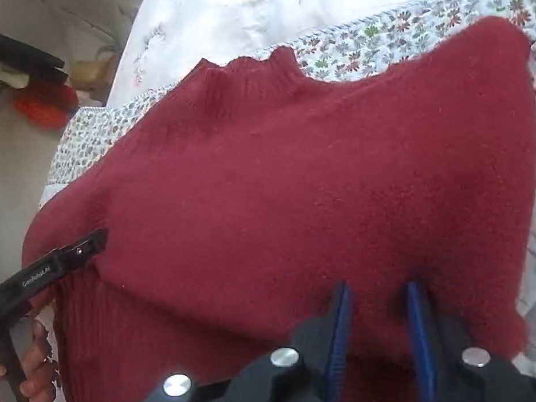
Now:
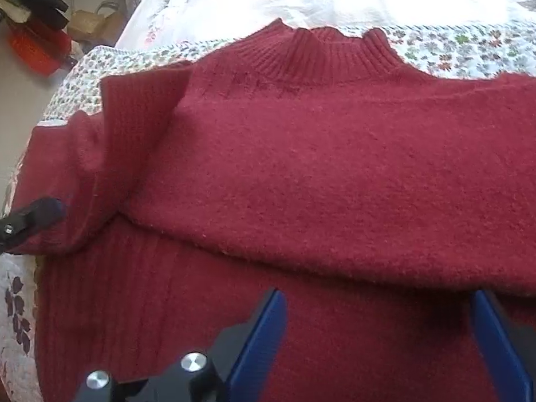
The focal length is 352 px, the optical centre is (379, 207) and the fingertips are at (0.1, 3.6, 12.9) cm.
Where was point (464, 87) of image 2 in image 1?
[353, 90]
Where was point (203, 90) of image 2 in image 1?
[146, 146]
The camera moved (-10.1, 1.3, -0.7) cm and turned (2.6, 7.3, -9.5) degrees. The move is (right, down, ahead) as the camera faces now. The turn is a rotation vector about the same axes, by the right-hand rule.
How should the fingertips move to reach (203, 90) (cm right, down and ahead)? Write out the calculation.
Same point in image 1: (146, 146)
Lens distortion: too large to triangulate
Depth by eye ~ 27.6 cm
Right of the camera ~ -16.0 cm
Down from the camera ~ -10.5 cm
Offset = (right, down, depth) - fingertips = (-16.0, -10.5, 27.6) - (0.1, 3.6, 12.9) = (-16.1, -14.1, 14.7) cm
Would closing now pinch that exact spot? no
